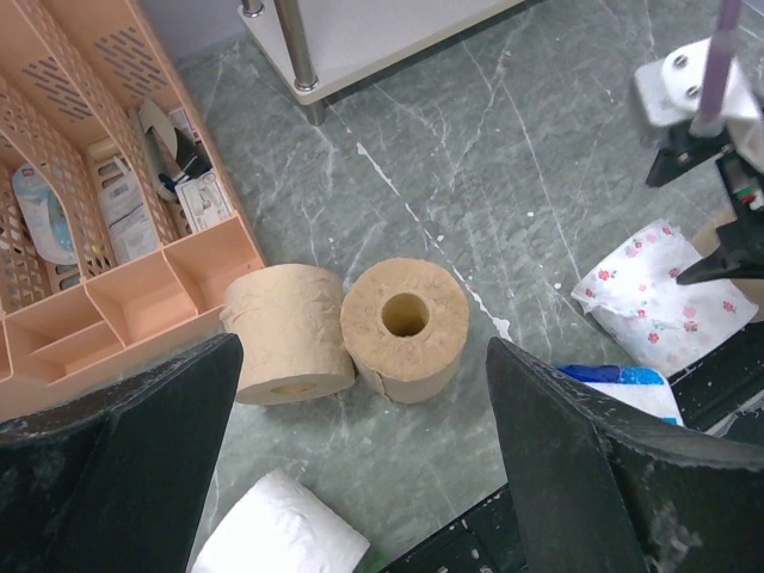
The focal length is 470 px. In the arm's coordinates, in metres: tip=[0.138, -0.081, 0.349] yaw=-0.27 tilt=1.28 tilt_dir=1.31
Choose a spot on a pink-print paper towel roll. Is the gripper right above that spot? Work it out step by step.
Pink-print paper towel roll: pixel (666, 322)
Where the gripper would land: (396, 445)
Offset right in the picture ≈ 0.236 m
Offset up in the picture ≈ 0.093 m
Picture right, in the arm's axes = (cos(yaw), sin(yaw)) = (cos(-0.27), sin(-0.27)) = (0.964, -0.267)
Picture up, in the arm's axes = (-sin(yaw), cos(yaw)) = (0.267, 0.964)
Move = offset right * picture right + offset up * picture up = 0.236 * (0.964, -0.267) + 0.093 * (0.267, 0.964) = (0.252, 0.027) m
New position = tip + move = (0.138, -0.081) + (0.252, 0.027) = (0.390, -0.054) m
Length of the move = sqrt(0.252^2 + 0.027^2) = 0.253 m
Lined up (within 0.02 m)? 0.253 >= 0.02, so no
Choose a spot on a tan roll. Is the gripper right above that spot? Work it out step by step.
Tan roll: pixel (404, 321)
Where the gripper would land: (396, 445)
Offset right in the picture ≈ 0.008 m
Offset up in the picture ≈ 0.106 m
Picture right, in the arm's axes = (cos(yaw), sin(yaw)) = (cos(-0.27), sin(-0.27)) = (0.964, -0.267)
Picture up, in the arm's axes = (-sin(yaw), cos(yaw)) = (0.267, 0.964)
Move = offset right * picture right + offset up * picture up = 0.008 * (0.964, -0.267) + 0.106 * (0.267, 0.964) = (0.036, 0.100) m
New position = tip + move = (0.138, -0.081) + (0.036, 0.100) = (0.174, 0.019) m
Length of the move = sqrt(0.036^2 + 0.100^2) = 0.106 m
Lined up (within 0.02 m)? 0.106 >= 0.02, so no
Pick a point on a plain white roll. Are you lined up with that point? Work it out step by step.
Plain white roll: pixel (279, 530)
Where the gripper would land: (396, 445)
Offset right in the picture ≈ -0.088 m
Offset up in the picture ≈ -0.070 m
Picture right, in the arm's axes = (cos(yaw), sin(yaw)) = (cos(-0.27), sin(-0.27)) = (0.964, -0.267)
Picture up, in the arm's axes = (-sin(yaw), cos(yaw)) = (0.267, 0.964)
Move = offset right * picture right + offset up * picture up = -0.088 * (0.964, -0.267) + (-0.070) * (0.267, 0.964) = (-0.104, -0.044) m
New position = tip + move = (0.138, -0.081) + (-0.104, -0.044) = (0.034, -0.125) m
Length of the move = sqrt((-0.104)^2 + (-0.044)^2) = 0.113 m
Lined up (within 0.02 m)? 0.113 >= 0.02, so no
